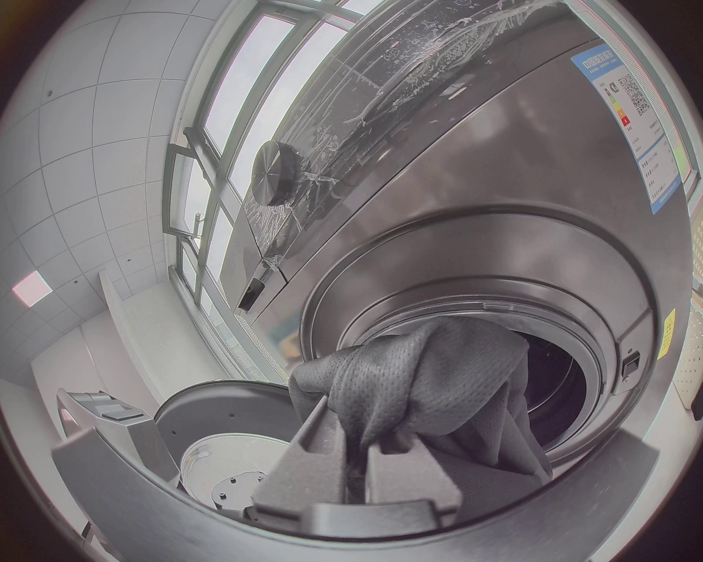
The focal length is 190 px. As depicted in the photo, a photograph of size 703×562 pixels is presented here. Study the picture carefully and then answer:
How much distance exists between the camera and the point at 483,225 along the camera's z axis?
103 mm

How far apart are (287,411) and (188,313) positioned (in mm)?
4062

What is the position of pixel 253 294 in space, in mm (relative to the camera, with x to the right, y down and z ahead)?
(-148, 22, 269)

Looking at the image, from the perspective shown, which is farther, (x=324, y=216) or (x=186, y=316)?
(x=186, y=316)

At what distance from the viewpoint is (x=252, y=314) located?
30.8 centimetres

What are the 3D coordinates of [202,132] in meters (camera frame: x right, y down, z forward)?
(-1.464, -1.444, 1.254)

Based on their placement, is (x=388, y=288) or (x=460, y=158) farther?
(x=388, y=288)

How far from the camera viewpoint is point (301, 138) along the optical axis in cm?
13.0

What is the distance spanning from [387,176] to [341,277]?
9.6 centimetres

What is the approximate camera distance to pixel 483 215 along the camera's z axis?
99mm

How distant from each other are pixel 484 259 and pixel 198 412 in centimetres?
41.0

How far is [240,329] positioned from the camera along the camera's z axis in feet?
7.572

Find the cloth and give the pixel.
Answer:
(439, 380)

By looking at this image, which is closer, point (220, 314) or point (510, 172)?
point (510, 172)

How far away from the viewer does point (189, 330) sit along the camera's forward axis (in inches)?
110.06

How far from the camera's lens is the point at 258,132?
3.474ft

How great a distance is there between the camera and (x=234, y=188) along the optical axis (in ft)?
4.591

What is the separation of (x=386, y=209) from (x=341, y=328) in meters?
0.143
